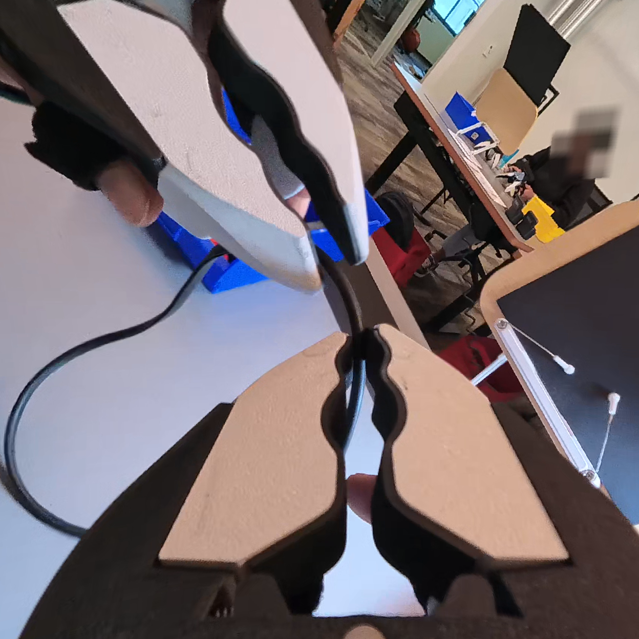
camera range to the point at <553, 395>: 0.433m
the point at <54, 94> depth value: 0.117m
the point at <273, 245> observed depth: 0.132m
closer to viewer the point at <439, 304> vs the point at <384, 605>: The point at <384, 605>
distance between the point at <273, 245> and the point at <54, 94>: 0.062m
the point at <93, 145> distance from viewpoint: 0.134m
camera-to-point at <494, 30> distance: 4.615m
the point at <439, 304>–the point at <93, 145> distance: 2.641m
